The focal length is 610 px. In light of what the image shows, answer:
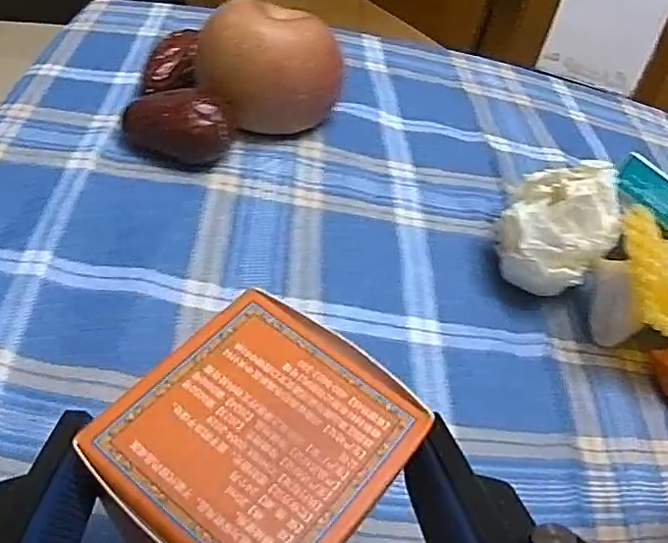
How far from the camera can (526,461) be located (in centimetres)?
20.0

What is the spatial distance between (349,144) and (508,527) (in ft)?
0.82

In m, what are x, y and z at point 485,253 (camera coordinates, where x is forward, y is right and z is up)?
(0.271, 0.070, 0.008)

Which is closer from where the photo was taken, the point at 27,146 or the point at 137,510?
the point at 137,510

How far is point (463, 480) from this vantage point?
9.2cm

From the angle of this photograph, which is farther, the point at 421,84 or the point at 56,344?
the point at 421,84

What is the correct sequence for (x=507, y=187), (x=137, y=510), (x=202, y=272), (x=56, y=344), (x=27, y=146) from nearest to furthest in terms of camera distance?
(x=137, y=510) < (x=56, y=344) < (x=202, y=272) < (x=27, y=146) < (x=507, y=187)

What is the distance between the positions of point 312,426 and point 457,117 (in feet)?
0.97

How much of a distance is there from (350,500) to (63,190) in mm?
204

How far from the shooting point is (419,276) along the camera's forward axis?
0.25 meters

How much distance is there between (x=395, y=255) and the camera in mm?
257

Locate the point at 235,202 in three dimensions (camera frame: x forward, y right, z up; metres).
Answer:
(0.258, -0.042, 0.030)

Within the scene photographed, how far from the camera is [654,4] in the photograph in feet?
4.73

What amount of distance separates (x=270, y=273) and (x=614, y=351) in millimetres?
155

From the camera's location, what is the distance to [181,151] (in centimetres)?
25.7

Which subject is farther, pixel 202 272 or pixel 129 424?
pixel 202 272

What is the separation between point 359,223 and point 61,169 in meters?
0.14

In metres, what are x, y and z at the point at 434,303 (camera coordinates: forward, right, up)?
(0.242, 0.041, -0.013)

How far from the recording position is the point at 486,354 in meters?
0.23

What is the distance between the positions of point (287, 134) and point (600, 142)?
0.23 m

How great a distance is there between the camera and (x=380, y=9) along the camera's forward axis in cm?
202.2

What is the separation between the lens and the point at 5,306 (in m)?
0.19

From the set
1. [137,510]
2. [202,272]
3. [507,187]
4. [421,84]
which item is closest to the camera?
[137,510]
